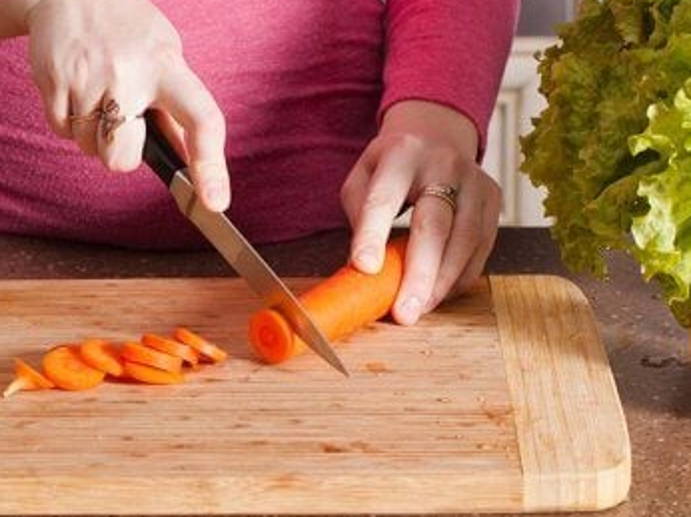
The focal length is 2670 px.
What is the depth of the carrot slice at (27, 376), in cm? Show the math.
Edges: (5, 388), (53, 387)
True size ≈ 2.1 cm
Apparent size = √((53 − 5)² + (388 − 387)²) = 48 px
Distance = focal length × true size / apparent size = 2670 × 2.1 / 48 = 116.8 cm
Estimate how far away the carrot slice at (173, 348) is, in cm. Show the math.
Edges: (143, 335), (198, 362)
True size ≈ 2.8 cm
Apparent size = √((198 − 143)² + (362 − 335)²) = 61 px
Distance = focal length × true size / apparent size = 2670 × 2.8 / 61 = 122.6 cm
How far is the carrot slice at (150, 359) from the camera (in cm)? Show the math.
Edges: (119, 346), (181, 369)
True size ≈ 2.9 cm
Apparent size = √((181 − 119)² + (369 − 346)²) = 66 px
Distance = focal length × true size / apparent size = 2670 × 2.9 / 66 = 117.3 cm
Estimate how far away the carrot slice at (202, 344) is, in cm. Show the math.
Edges: (173, 331), (224, 360)
True size ≈ 2.6 cm
Apparent size = √((224 − 173)² + (360 − 331)²) = 59 px
Distance = focal length × true size / apparent size = 2670 × 2.6 / 59 = 117.7 cm
